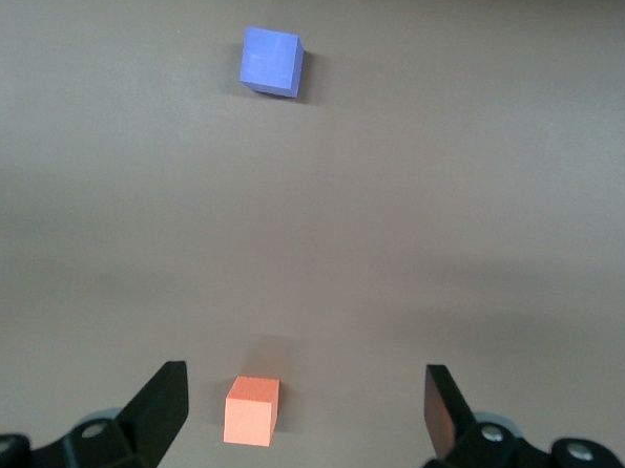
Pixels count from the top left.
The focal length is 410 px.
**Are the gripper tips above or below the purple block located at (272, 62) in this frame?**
Below

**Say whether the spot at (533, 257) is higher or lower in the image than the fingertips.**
Higher

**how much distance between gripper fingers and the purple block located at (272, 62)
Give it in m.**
0.386 m

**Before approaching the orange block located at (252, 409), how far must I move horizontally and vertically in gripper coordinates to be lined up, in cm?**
Left 9.5 cm / down 22.2 cm

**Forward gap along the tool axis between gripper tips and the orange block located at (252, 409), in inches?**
13.3 in

